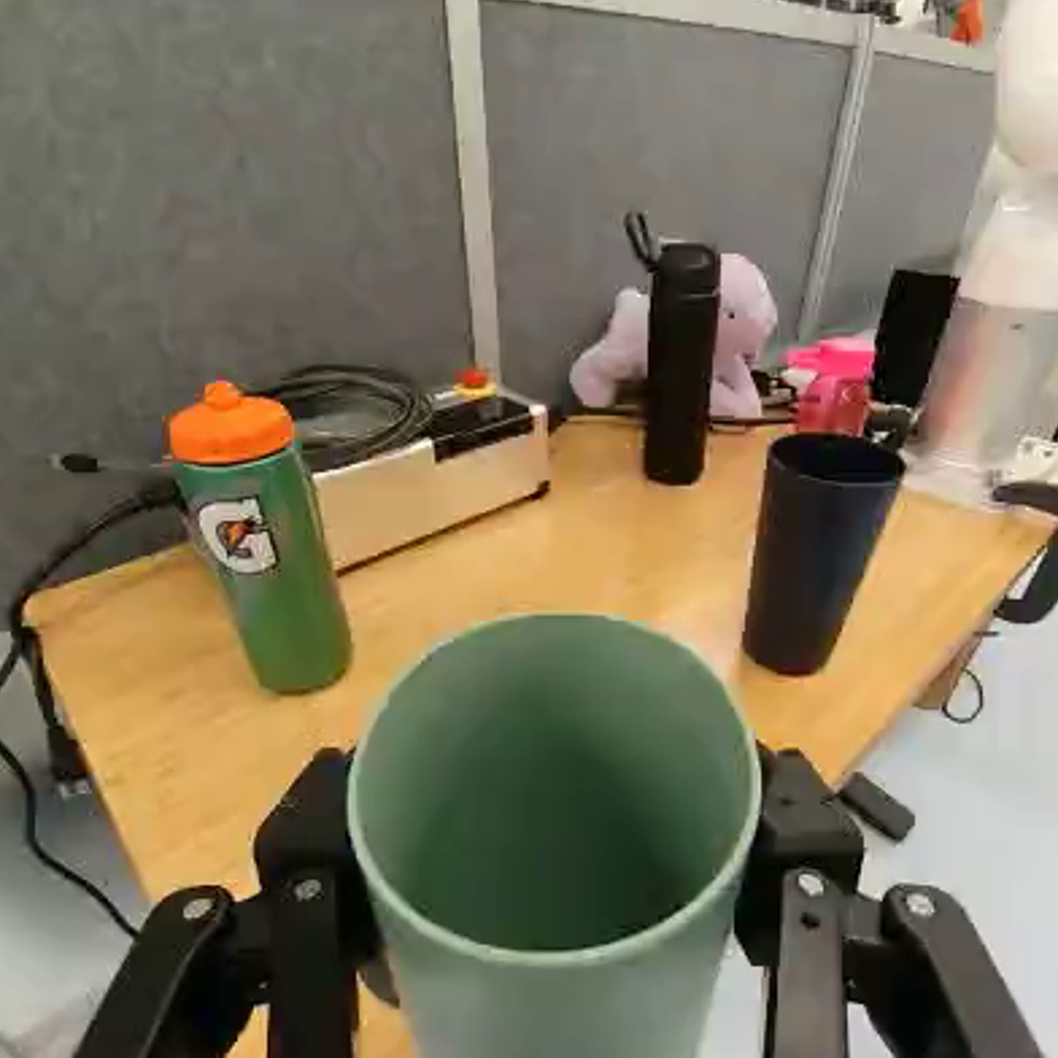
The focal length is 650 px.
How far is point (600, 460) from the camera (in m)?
0.814
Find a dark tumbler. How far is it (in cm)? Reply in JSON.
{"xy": [829, 484], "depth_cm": 39.8}
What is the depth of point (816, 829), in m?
0.127
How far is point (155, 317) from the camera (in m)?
0.578
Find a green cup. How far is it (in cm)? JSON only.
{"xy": [554, 786], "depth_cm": 17.7}
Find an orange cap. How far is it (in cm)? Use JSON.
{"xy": [230, 427], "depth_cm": 36.6}
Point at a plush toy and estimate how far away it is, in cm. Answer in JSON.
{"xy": [614, 360], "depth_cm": 91.0}
